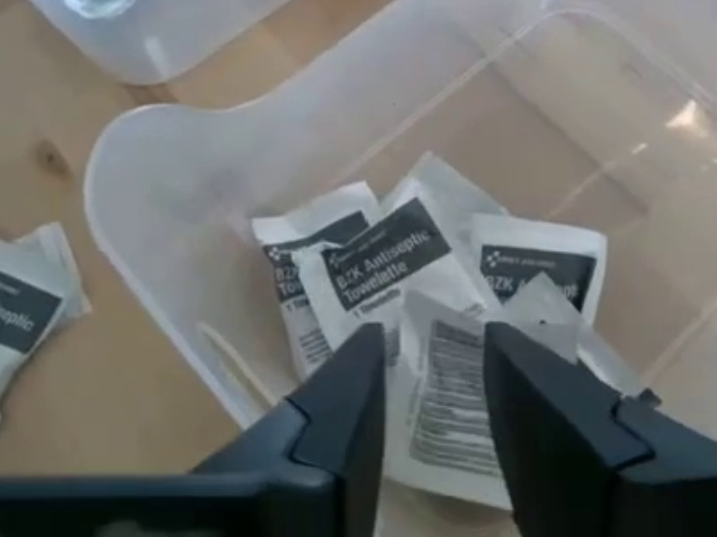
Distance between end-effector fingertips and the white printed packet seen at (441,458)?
7.1 centimeters
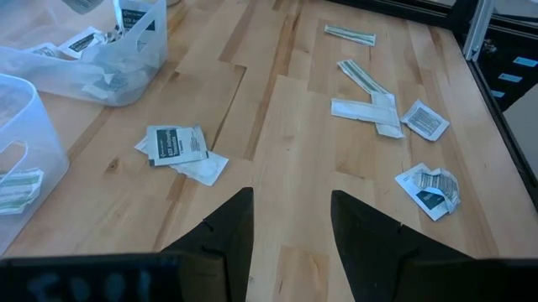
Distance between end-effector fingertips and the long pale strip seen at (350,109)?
27.3 centimeters
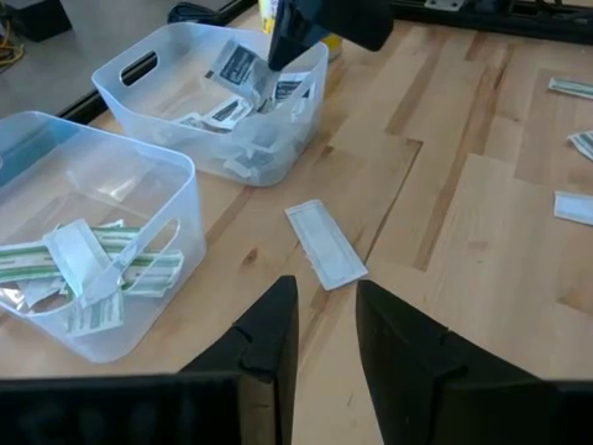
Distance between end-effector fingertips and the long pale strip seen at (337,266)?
19.8 centimeters
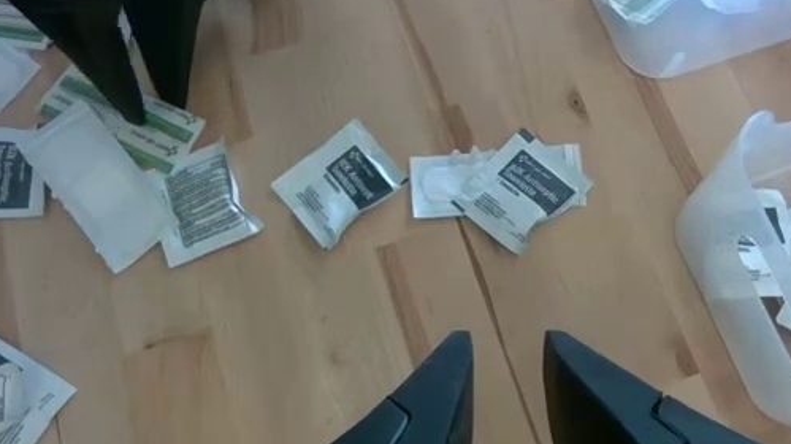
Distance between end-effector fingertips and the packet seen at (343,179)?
18.7 centimeters
